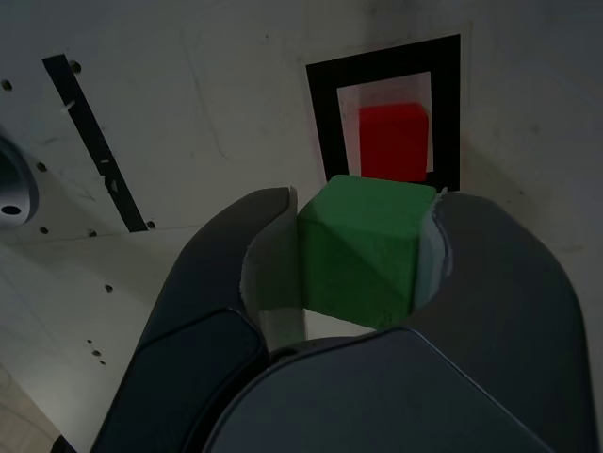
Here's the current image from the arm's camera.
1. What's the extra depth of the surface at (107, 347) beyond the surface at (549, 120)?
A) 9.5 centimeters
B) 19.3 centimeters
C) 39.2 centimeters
B
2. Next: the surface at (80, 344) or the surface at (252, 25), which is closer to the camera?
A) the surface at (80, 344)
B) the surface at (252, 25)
B
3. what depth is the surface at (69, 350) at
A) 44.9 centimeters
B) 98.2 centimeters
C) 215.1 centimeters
A
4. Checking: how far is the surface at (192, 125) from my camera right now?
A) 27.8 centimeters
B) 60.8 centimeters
A
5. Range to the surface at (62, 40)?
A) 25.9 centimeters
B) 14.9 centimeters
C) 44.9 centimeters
A
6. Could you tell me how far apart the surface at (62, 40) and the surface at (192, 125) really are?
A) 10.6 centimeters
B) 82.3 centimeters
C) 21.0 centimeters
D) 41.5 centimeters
A
